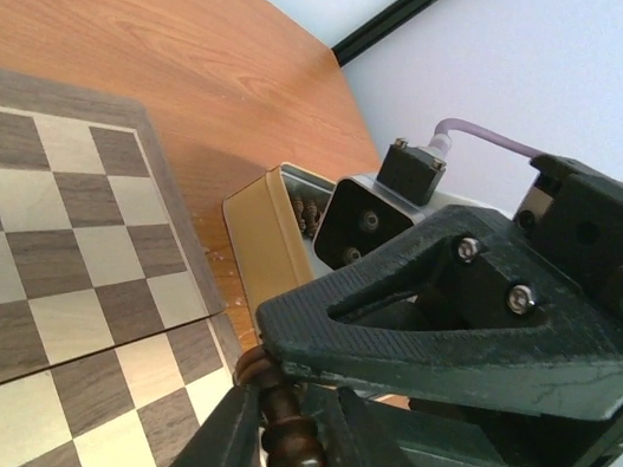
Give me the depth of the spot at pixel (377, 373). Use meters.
0.095 m
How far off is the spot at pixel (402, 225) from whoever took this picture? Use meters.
0.182 m
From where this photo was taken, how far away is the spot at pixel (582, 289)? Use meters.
0.117 m
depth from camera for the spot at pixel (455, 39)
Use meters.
0.789 m
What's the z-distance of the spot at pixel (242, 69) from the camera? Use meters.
0.492 m
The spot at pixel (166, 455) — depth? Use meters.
0.196 m
